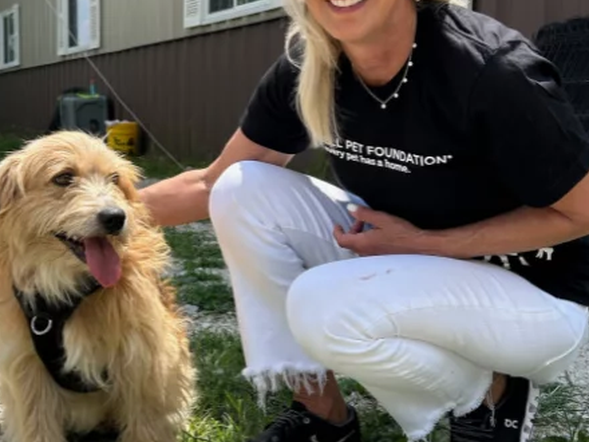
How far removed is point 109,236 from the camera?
260 cm

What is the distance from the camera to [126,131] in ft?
42.1

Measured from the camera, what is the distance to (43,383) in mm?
2615

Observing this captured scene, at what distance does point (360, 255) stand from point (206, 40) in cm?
873

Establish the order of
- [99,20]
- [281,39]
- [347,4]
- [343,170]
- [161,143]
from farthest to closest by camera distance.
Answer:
[99,20]
[161,143]
[281,39]
[343,170]
[347,4]

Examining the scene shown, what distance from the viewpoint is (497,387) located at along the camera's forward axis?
2579 mm

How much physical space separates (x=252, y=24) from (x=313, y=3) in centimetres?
753

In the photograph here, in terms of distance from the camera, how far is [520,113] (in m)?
2.15

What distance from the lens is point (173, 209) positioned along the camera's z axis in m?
3.07

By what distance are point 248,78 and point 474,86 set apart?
780 centimetres

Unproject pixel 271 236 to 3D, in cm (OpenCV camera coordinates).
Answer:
(-8, 5, 267)

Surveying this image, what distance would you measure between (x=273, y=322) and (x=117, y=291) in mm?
508

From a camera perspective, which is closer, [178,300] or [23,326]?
[23,326]

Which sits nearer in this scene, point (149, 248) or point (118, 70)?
point (149, 248)

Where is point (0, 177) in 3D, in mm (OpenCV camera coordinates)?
(-983, -146, 2757)

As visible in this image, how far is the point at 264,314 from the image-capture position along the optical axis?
269 centimetres

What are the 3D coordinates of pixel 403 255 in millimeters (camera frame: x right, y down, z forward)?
(316, 98, 2433)

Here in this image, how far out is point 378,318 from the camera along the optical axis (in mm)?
2305

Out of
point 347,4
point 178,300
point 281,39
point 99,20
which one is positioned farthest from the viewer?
point 99,20

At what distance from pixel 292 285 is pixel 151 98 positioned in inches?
418

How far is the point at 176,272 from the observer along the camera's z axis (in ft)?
18.9

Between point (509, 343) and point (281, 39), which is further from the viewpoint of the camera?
point (281, 39)

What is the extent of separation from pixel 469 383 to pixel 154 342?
0.98m
